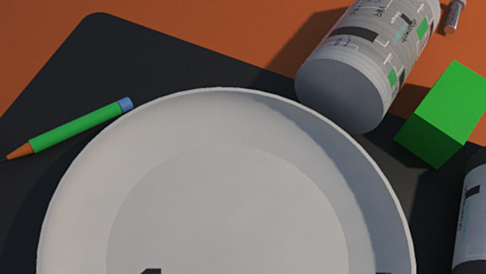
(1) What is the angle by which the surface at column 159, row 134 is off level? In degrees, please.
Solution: 28°
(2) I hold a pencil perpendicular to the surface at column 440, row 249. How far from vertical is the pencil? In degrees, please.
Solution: 0°
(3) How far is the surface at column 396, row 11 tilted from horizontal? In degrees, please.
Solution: 4°
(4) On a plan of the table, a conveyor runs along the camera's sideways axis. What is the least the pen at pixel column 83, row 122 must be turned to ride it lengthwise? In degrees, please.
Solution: 36°
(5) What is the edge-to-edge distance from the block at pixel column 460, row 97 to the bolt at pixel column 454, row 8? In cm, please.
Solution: 7.2 cm
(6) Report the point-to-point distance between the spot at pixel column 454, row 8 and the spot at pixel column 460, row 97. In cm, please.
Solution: 13.9 cm
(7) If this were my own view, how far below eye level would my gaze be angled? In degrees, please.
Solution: 57°
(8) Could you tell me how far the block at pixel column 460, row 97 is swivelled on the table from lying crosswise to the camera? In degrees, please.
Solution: 51°
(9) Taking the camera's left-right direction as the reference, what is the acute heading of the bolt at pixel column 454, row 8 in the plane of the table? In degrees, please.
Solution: 65°
